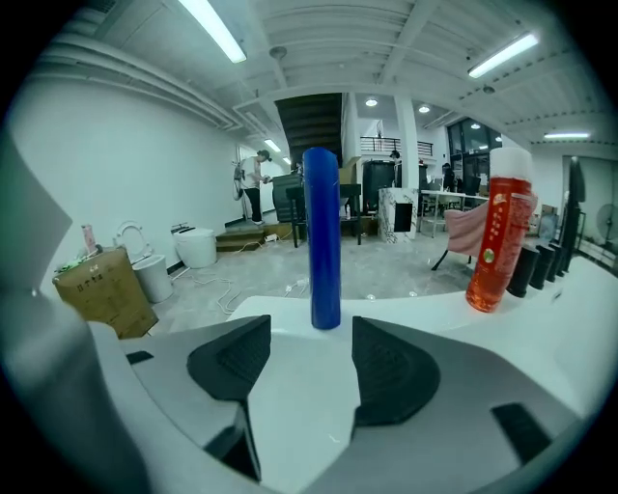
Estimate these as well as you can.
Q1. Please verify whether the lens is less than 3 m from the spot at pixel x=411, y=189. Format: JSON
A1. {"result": true}

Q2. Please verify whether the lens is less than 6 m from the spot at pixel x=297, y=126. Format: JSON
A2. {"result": true}

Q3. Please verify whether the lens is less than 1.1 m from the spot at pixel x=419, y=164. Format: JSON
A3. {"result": false}

